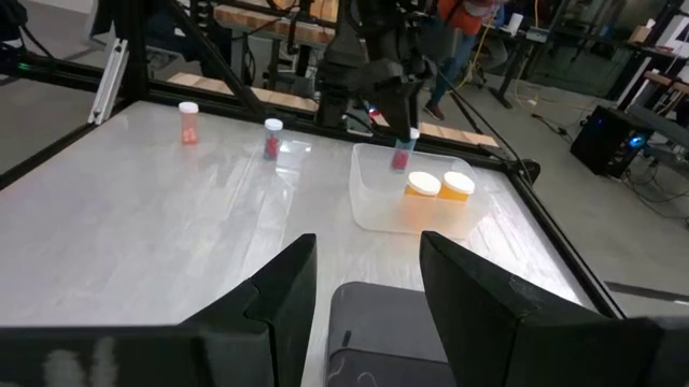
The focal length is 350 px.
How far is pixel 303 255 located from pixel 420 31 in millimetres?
371

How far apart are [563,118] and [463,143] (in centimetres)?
399.7

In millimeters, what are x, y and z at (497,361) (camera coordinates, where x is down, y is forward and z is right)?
(34, 70, 31)

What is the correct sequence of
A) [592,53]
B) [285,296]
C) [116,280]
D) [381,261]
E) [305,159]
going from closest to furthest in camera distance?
1. [285,296]
2. [116,280]
3. [381,261]
4. [305,159]
5. [592,53]

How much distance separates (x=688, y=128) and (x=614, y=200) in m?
1.019

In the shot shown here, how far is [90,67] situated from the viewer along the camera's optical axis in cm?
64.9

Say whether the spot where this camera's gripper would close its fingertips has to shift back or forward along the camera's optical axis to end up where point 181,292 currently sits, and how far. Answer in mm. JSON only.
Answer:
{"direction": "forward", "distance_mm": 221}

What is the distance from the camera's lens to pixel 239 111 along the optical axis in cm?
64.6

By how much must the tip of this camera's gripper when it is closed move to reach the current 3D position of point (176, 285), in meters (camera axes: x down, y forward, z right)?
(0.070, 0.227, -0.170)

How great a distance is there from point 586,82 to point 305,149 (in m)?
4.959

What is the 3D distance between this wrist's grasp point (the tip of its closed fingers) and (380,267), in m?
0.310

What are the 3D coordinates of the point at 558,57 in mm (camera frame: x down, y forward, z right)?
(-1640, 4209, 2620)

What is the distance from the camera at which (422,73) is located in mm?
412

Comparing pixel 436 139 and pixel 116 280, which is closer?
pixel 116 280

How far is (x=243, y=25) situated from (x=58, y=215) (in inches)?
54.23

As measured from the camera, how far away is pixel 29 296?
29.9cm

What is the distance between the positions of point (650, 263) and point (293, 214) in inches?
96.05

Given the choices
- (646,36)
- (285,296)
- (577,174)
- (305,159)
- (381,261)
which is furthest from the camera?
(646,36)

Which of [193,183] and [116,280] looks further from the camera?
[193,183]

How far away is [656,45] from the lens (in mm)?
3228

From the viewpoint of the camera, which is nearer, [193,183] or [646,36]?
[193,183]

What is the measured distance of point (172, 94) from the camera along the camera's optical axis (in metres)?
0.649

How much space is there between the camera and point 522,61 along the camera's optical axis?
13.152 feet

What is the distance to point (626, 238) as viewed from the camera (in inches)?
86.10

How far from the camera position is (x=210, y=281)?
1.143 feet

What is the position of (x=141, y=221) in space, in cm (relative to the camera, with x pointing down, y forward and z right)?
(3.3, 39.5, -22.6)

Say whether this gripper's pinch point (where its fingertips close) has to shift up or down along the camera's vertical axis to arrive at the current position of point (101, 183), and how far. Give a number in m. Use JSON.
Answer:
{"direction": "up", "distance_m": 0.030}
